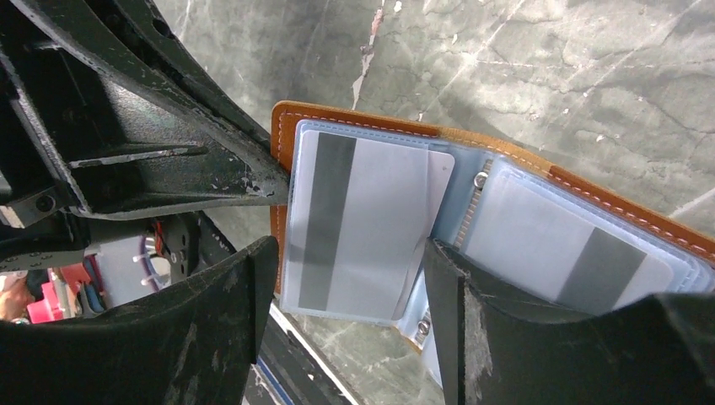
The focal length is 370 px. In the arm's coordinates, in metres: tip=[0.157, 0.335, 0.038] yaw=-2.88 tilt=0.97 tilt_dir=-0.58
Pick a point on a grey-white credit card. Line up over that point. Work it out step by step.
Grey-white credit card: pixel (368, 185)
Going straight down, the gripper lands at: (350, 246)
Gap right in the image ≈ 0.015 m
Gap up in the image ≈ 0.027 m
Image right, in the arm's axes = (cos(yaw), sin(yaw)) = (cos(-2.88), sin(-2.88)) = (-0.966, -0.259)
Image up, in the arm's axes = (-sin(yaw), cos(yaw)) = (0.259, -0.966)
Move = gap right × image right + gap up × image up = 0.015 × (-0.966, -0.259) + 0.027 × (0.259, -0.966) = (-0.007, -0.030) m
New position = tip + move = (0.157, 0.335) + (-0.007, -0.030) = (0.150, 0.305) m
Distance to move = √((-0.007)² + (-0.030)²) = 0.031 m
Lined up before the move (within 0.02 m)? 0.031 ≥ 0.02, so no
